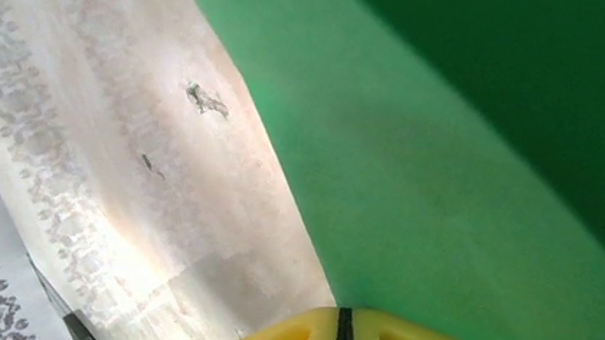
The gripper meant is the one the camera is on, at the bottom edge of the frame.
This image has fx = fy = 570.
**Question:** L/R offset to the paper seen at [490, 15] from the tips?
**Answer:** right 1.3 cm

